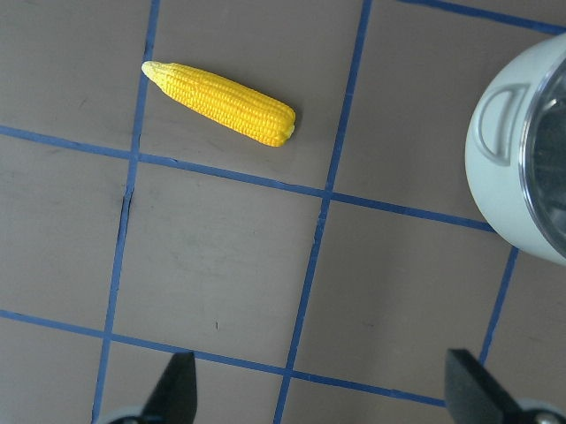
To carry the lid seen at <549, 139> over to the corn seen at <236, 106>, should the arm head toward the right side of the frame?
No

To reach the lid seen at <549, 139> starting at the corn seen at <236, 106>, which would be the wrong way to move in the image, right or left?
Left

